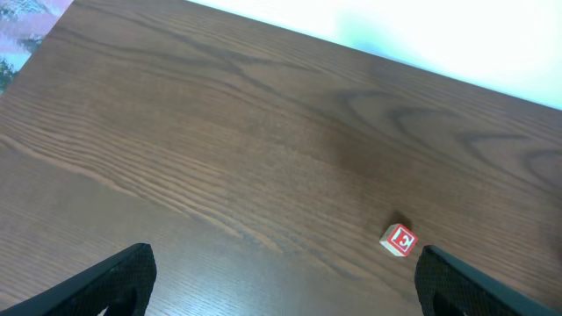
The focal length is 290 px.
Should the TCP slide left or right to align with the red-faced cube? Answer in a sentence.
Aligning the TCP with the red-faced cube requires a shift to the right.
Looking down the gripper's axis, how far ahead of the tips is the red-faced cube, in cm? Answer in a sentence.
The forward offset of the red-faced cube from the gripper's fingertips along the gripper's pointing direction is 20.7 centimetres.
